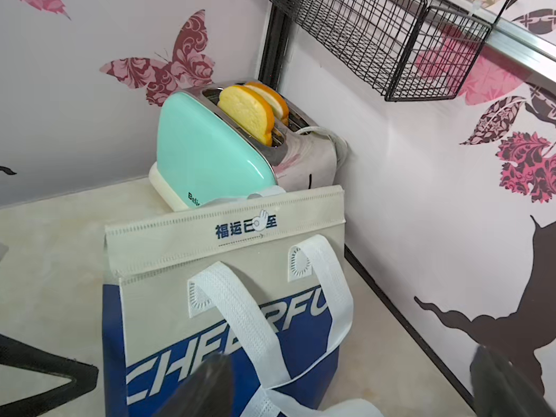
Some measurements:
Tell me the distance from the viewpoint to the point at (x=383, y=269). 63.0 cm, roughly.
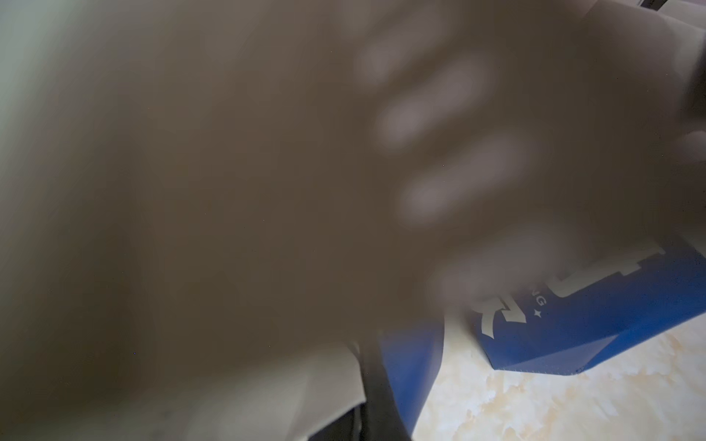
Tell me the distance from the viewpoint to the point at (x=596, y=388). 25.0 cm, roughly.
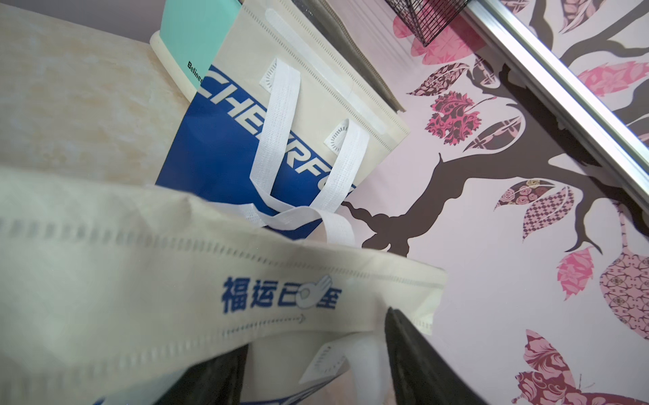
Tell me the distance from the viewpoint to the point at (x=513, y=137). 36.0 cm, roughly.
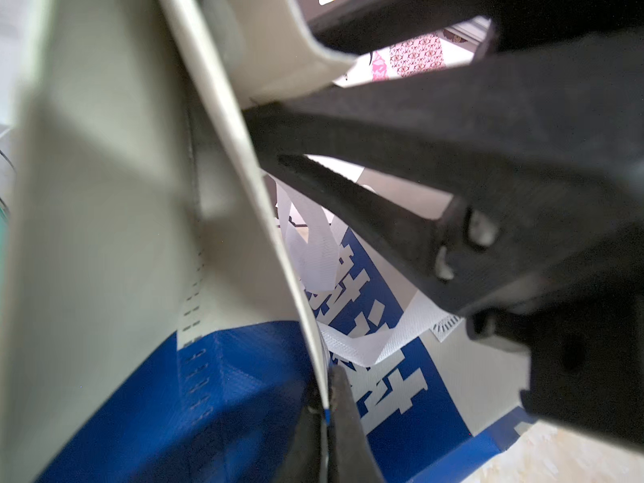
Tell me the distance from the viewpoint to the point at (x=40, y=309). 4.5 cm, roughly.
